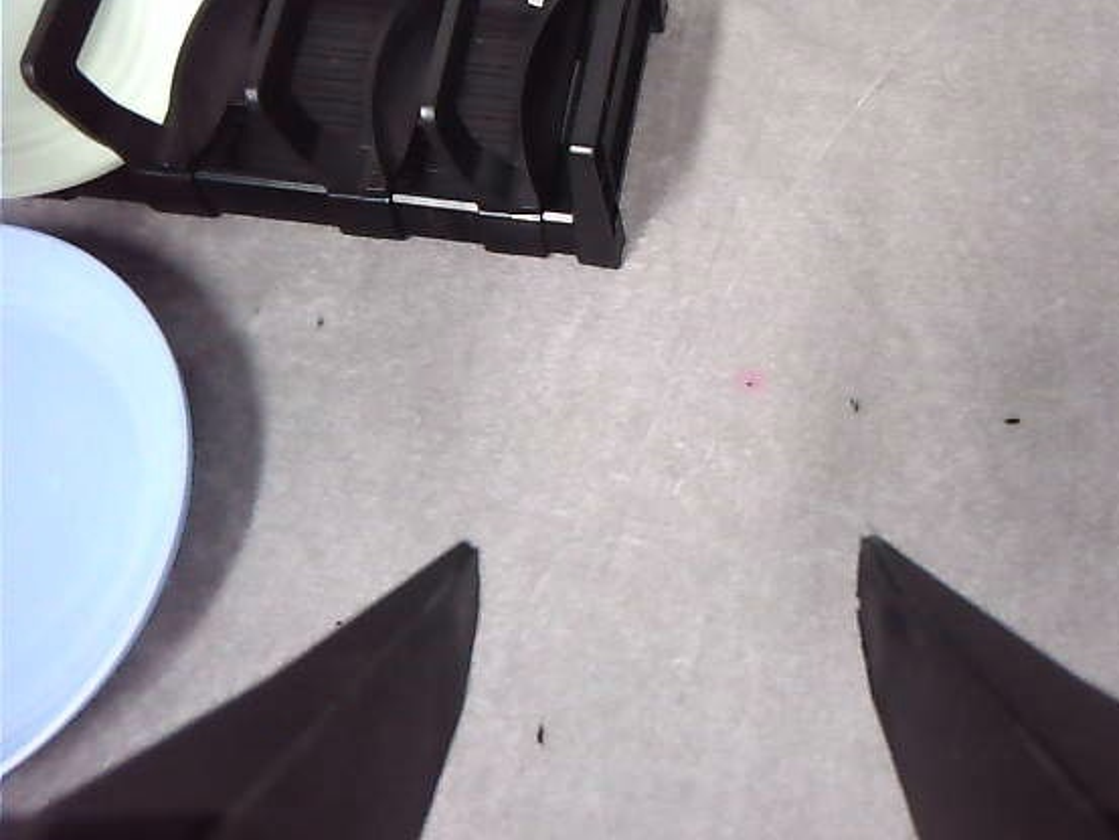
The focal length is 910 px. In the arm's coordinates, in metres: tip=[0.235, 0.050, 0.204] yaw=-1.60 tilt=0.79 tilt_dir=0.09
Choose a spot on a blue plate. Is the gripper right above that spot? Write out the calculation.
Blue plate: pixel (96, 450)
Spot straight below the gripper: (727, 675)
Error right in the picture ≈ -0.214 m
Error up in the picture ≈ 0.071 m
Picture right, in the arm's axes = (cos(yaw), sin(yaw)) = (cos(-1.60), sin(-1.60)) = (-0.029, -1.000)
Picture up, in the arm's axes = (-sin(yaw), cos(yaw)) = (1.000, -0.029)
Move = error right · picture right + error up · picture up = -0.214 · (-0.029, -1.000) + 0.071 · (1.000, -0.029) = (0.077, 0.212) m
New position = tip + move = (0.235, 0.050) + (0.077, 0.212) = (0.312, 0.262) m
Distance to move = √(0.077² + 0.212²) = 0.226 m
Lined up (within 0.02 m)? 0.226 ≥ 0.02, so no
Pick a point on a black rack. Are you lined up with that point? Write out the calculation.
Black rack: pixel (401, 90)
Spot straight below the gripper: (727, 675)
Error right in the picture ≈ -0.109 m
Error up in the picture ≈ 0.190 m
Picture right, in the arm's axes = (cos(yaw), sin(yaw)) = (cos(-1.60), sin(-1.60)) = (-0.029, -1.000)
Picture up, in the arm's axes = (-sin(yaw), cos(yaw)) = (1.000, -0.029)
Move = error right · picture right + error up · picture up = -0.109 · (-0.029, -1.000) + 0.190 · (1.000, -0.029) = (0.193, 0.103) m
New position = tip + move = (0.235, 0.050) + (0.193, 0.103) = (0.428, 0.153) m
Distance to move = √(0.193² + 0.103²) = 0.219 m
Lined up (within 0.02 m)? 0.219 ≥ 0.02, so no
